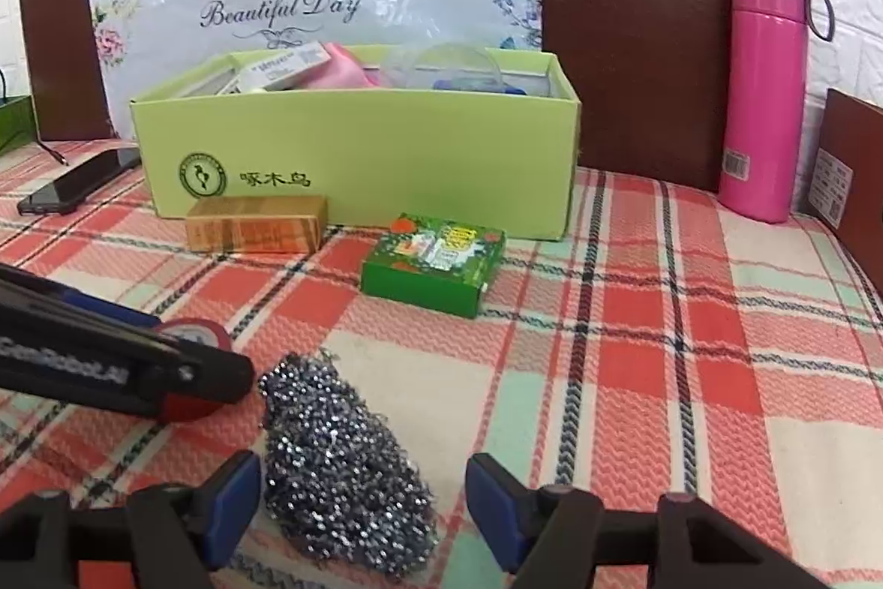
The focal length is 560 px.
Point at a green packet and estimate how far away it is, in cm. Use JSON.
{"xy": [440, 265], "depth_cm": 27.0}
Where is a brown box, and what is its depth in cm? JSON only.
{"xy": [219, 224], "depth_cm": 31.7}
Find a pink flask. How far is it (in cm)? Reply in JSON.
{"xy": [770, 21], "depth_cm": 26.6}
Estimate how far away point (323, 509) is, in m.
0.129
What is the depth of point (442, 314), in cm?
27.0
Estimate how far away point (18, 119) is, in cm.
63.2
